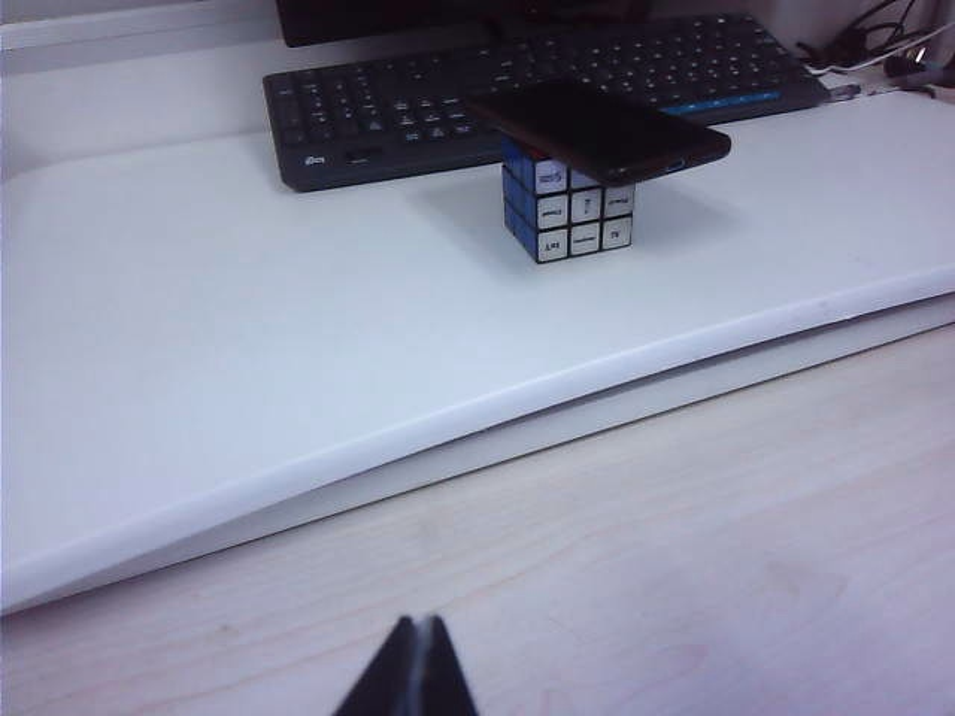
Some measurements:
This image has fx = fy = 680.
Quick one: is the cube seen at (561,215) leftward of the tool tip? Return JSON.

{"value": false}

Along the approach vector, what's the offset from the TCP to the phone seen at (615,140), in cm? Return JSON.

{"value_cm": 27.6}

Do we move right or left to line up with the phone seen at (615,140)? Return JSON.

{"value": "right"}

